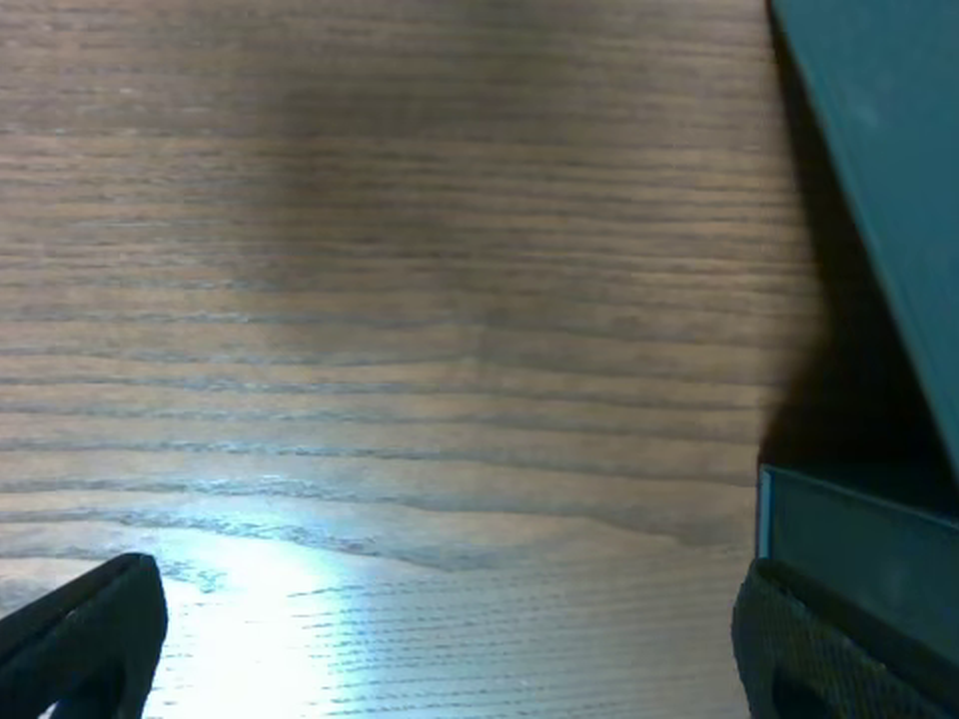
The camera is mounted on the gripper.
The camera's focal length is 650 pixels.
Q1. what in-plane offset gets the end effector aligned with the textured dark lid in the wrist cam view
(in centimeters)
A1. 16.1 cm to the right, 6.3 cm up

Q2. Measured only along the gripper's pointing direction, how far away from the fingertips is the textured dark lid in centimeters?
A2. 15.7 cm

